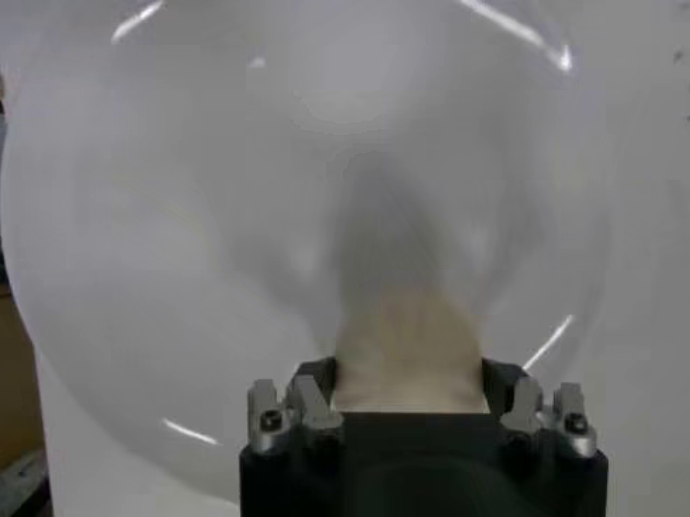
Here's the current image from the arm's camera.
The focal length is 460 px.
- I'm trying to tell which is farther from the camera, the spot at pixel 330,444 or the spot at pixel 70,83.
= spot at pixel 70,83
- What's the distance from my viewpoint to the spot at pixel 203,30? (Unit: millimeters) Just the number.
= 252
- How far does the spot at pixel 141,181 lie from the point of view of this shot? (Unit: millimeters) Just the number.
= 259
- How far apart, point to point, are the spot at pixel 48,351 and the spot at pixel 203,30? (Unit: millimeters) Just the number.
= 185
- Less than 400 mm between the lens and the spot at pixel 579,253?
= yep
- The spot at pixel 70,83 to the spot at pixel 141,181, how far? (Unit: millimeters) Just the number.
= 57
